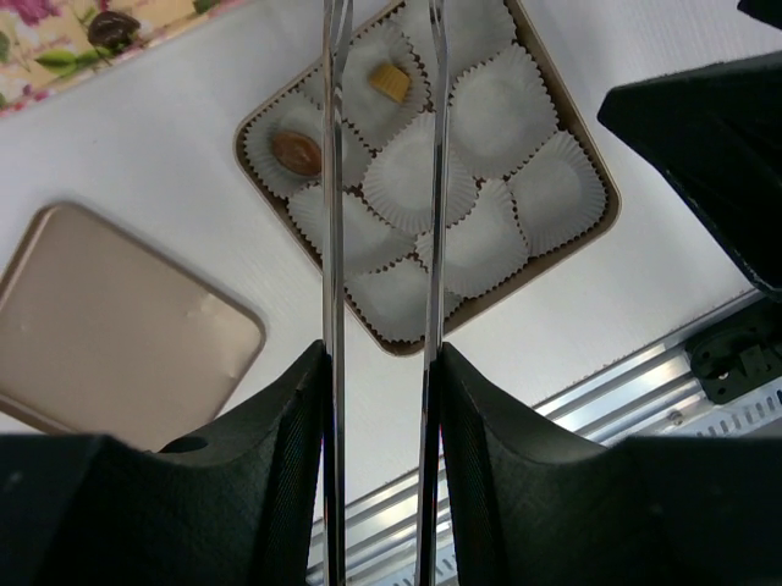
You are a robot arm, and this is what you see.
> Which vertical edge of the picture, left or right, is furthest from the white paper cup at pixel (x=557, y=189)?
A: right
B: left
B
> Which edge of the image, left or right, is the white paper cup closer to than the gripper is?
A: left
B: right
B
